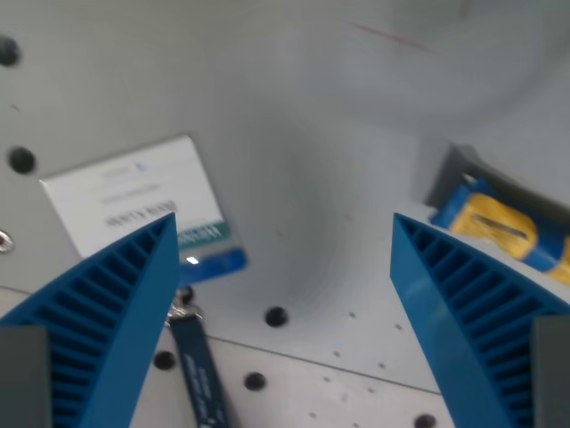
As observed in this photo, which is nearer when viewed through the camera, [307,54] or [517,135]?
[307,54]

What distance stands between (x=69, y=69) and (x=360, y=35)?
6.80 inches

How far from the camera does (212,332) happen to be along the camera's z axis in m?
0.40

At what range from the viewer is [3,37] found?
12.41 inches

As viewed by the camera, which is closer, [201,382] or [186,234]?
[186,234]

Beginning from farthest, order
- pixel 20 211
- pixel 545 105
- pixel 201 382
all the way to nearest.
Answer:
pixel 201 382 > pixel 20 211 > pixel 545 105

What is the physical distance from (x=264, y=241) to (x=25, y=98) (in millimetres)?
173

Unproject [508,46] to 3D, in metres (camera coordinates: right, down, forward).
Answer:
(0.129, -0.101, 0.318)

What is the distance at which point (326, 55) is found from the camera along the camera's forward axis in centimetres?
31.9

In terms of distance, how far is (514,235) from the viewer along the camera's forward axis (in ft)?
1.09

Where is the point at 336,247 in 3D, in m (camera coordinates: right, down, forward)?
(0.033, 0.019, 0.372)

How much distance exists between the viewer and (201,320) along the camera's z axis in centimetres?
39.7

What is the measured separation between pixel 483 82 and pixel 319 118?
0.328 feet

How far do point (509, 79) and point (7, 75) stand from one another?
0.30 m

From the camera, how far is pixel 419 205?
0.36 meters

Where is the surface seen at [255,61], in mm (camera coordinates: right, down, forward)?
(-20, -94, 321)

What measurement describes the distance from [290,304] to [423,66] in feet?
0.61

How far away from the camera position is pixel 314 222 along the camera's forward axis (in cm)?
36.4

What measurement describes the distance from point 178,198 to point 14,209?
0.11 m

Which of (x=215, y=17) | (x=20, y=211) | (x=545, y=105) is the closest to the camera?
(x=215, y=17)

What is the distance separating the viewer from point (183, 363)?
0.40m

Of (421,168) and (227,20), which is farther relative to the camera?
(421,168)

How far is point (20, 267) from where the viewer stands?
0.38 metres
